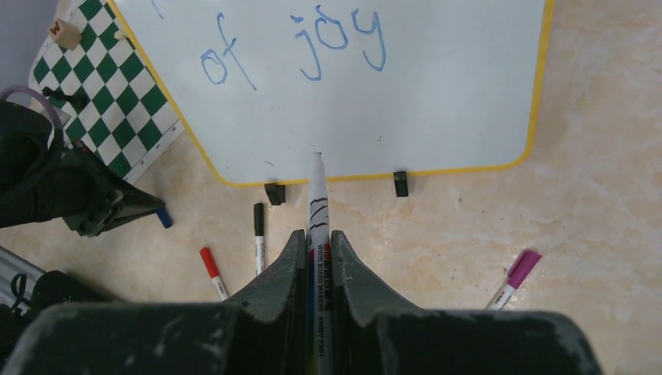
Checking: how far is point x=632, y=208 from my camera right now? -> 31.6 centimetres.
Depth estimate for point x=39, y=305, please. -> 51.2 centimetres.
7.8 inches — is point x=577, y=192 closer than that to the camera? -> No.
